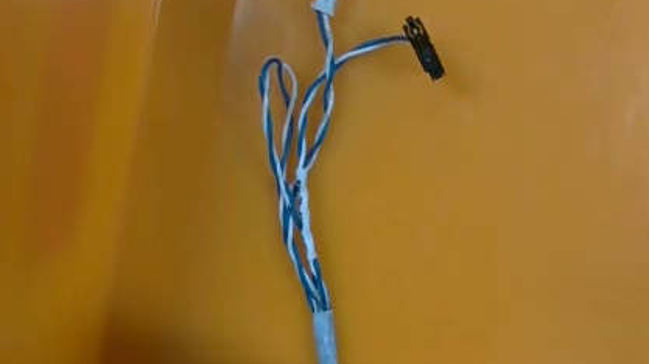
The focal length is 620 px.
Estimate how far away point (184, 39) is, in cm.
15.3
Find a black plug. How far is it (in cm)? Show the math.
Location: (416, 35)
Edge pixels: (408, 17), (438, 79)
Apparent span = sqrt((438 - 408)**2 + (79 - 17)**2) = 69 px
Actual span ~ 1.6 cm
Depth = focal length * actual span / apparent span = 620 * 1.6 / 69 = 14.4 cm
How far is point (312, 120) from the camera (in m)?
0.15
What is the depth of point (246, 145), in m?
0.16
